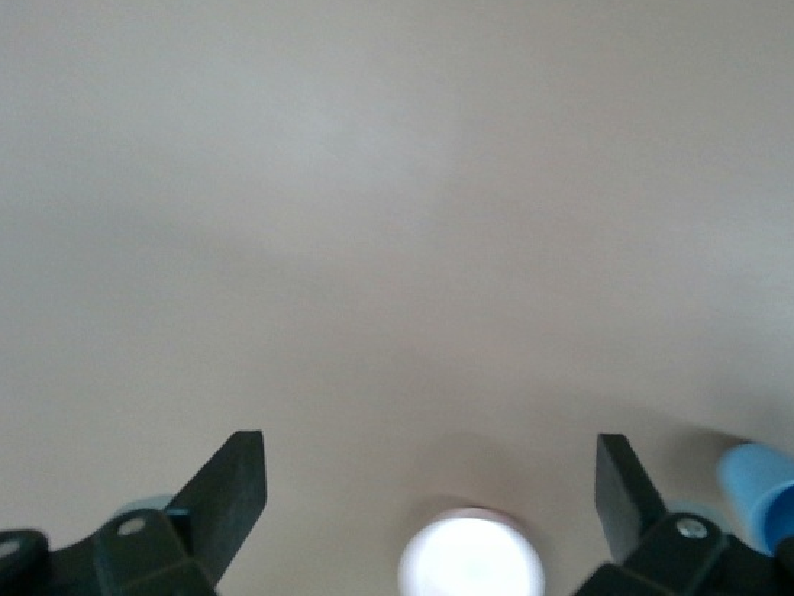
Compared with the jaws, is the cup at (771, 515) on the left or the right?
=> right
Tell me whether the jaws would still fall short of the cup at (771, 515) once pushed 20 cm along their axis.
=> Yes
